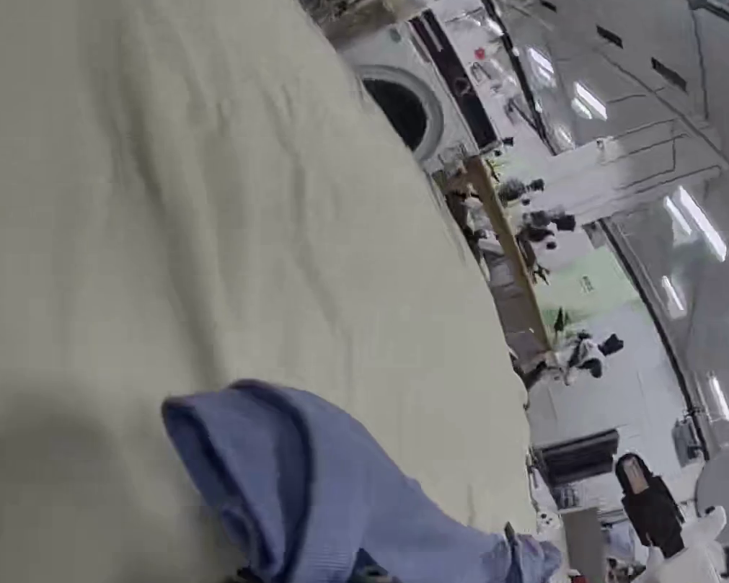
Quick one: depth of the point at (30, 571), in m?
0.065 metres
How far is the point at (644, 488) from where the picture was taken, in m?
0.337 metres
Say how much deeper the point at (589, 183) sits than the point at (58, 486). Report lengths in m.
6.220 metres
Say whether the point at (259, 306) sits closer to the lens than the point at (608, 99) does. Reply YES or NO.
YES
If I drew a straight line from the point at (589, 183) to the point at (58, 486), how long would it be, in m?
7.604 metres
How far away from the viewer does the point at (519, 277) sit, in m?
2.007 metres
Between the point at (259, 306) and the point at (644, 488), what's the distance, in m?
0.420 metres
